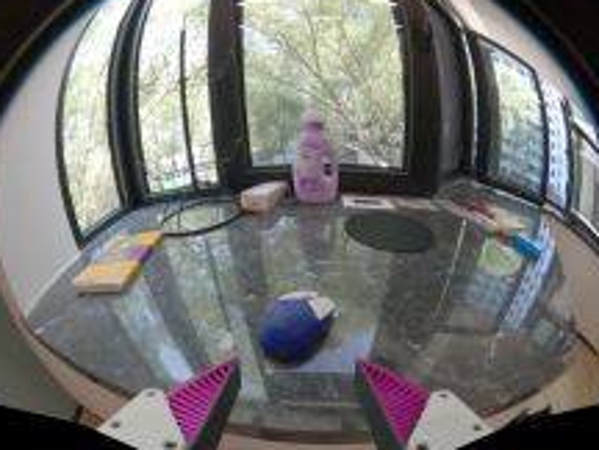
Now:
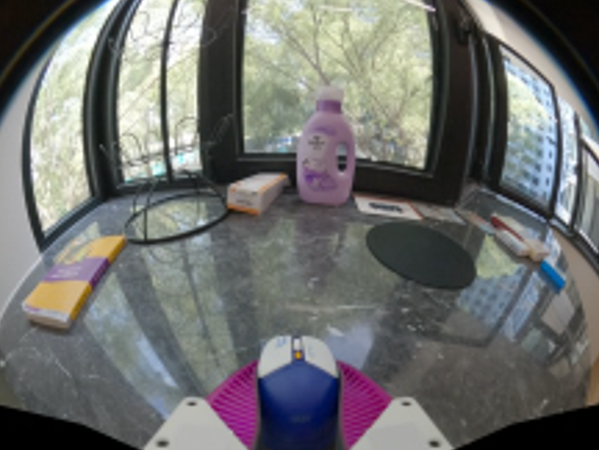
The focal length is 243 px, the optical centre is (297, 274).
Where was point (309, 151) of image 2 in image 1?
[300, 162]
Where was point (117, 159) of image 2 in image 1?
[143, 171]
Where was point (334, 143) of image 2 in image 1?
[319, 155]
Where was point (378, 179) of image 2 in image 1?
[361, 180]
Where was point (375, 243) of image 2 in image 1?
[351, 226]
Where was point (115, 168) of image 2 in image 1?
[141, 179]
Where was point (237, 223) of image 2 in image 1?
[249, 220]
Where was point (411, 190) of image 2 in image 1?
[391, 187]
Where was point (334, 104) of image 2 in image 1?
[317, 124]
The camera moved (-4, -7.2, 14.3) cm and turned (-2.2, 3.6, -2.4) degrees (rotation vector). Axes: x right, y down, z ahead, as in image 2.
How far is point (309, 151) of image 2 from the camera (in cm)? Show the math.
Same point in image 1: (300, 162)
Lens distortion: too large to triangulate
Estimated depth: about 46.6 cm
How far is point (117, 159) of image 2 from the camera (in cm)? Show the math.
Same point in image 1: (143, 171)
Lens distortion: too large to triangulate
Estimated depth: about 60.0 cm
